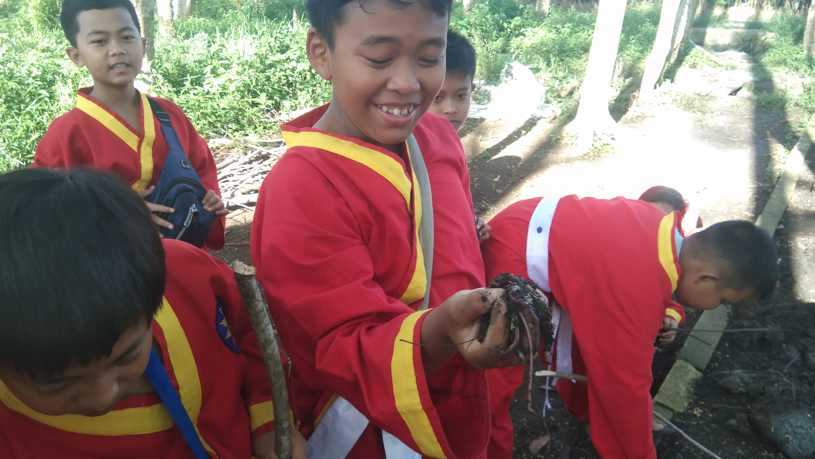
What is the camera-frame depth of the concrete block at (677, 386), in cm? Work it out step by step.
Edge pixels: (690, 364), (667, 407)
Actual size across the view ≈ 26.5 cm
Size in pixels = √((690 − 667)² + (407 − 364)²) = 49 px
Focal length ≈ 530 px
Distance from the camera = focal length × actual size / size in pixels = 530 × 26.5 / 49 = 286.6 cm
